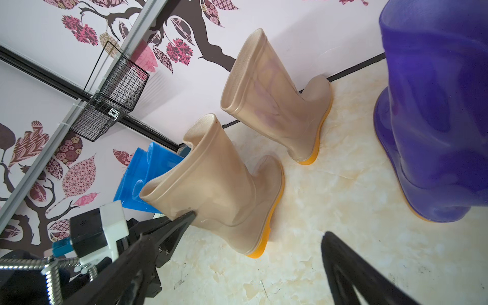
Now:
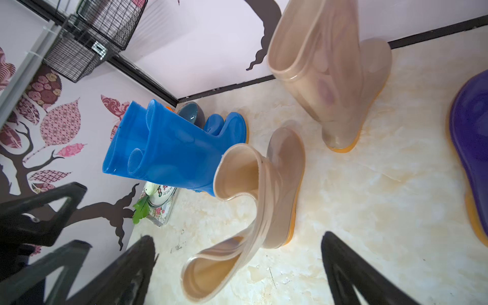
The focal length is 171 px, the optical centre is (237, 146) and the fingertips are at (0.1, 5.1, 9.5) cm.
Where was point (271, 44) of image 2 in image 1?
[223, 93]
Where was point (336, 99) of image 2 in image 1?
[280, 122]
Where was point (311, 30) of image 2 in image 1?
[241, 80]
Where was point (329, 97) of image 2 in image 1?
[269, 120]
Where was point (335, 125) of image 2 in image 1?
[288, 141]
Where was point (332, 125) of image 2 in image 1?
[286, 142]
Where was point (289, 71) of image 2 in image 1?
[231, 107]
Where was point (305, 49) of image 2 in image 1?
[239, 91]
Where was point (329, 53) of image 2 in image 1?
[263, 92]
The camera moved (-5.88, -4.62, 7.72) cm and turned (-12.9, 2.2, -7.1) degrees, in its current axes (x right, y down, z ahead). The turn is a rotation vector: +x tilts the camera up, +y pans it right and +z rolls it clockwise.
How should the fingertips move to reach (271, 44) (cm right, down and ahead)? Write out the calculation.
Same point in image 1: (223, 93)
Lens distortion: small
Without the rotation = (223, 93) rotated by (12.9, -2.2, 7.1) degrees = (224, 45)
Parallax in x = 224 - 271 = -47 px
Pixels from centre = 224 - 237 = -13 px
Depth = (focal length * move right - pixels from centre * move ahead) / parallax = (171 * (-5.88) - (-13) * 7.72) / (-47) = (-1005.48 - (-100.36)) / (-47) = -905.12 / (-47) = 19.3 cm
Right of the camera: about 3.8 cm
Down from the camera: about -10.6 cm
From the fingertips = (right, down, depth) - fingertips = (3.8, -10.6, 19.3) - (0.1, 5.1, 9.5) = (3.7, -15.7, 9.8) cm
If I closed now, would that point be between the fingertips? no
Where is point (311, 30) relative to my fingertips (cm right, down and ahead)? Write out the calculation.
Same point in image 1: (241, 80)
Lens distortion: small
Without the rotation = (241, 80) rotated by (12.9, -2.2, 7.1) degrees = (246, 32)
Parallax in x = 246 - 311 = -65 px
Pixels from centre = 246 - 237 = 9 px
Depth = (focal length * move right - pixels from centre * move ahead) / parallax = (171 * (-5.88) - 9 * 7.72) / (-65) = (-1005.48 - 69.48) / (-65) = -1074.96 / (-65) = 16.5 cm
Right of the camera: about 7.2 cm
Down from the camera: about -10.4 cm
From the fingertips = (right, down, depth) - fingertips = (7.2, -10.4, 16.5) - (0.1, 5.1, 9.5) = (7.1, -15.5, 7.0) cm
If I closed now, would that point be between the fingertips? no
